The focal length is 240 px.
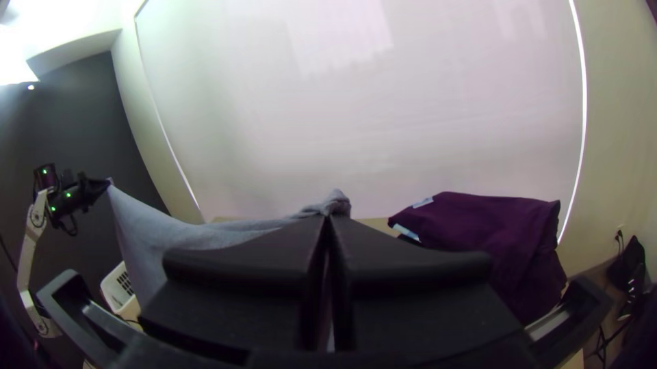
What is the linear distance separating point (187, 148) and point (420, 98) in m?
1.10

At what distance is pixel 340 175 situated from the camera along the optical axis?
0.81 metres

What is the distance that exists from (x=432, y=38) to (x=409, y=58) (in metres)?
0.09

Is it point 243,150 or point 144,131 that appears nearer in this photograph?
point 243,150

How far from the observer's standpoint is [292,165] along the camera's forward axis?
867mm

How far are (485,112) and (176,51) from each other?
1.24m

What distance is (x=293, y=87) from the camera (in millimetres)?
733

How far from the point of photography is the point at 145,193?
1.37 metres

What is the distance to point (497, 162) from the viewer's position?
0.60 meters

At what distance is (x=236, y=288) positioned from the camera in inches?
1.44

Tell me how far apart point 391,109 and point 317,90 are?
9.14 inches

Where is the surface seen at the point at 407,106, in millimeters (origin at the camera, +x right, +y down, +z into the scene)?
(226, -146, 642)

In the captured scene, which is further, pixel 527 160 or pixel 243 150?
pixel 243 150

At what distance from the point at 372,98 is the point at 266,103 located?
36.9 cm

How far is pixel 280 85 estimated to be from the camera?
744mm

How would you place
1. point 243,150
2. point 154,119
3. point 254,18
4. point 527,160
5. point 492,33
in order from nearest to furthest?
point 492,33 < point 527,160 < point 254,18 < point 243,150 < point 154,119

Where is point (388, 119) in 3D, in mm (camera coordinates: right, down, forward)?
(176, -111, 678)

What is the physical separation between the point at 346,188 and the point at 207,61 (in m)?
0.74

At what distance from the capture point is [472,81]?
545 mm

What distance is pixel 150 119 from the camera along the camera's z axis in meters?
1.13

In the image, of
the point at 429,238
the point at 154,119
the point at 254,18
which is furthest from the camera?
the point at 154,119

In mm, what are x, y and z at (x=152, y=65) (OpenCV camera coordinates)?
(-958, -492, 935)

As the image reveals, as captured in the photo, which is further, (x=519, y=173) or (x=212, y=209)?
(x=212, y=209)
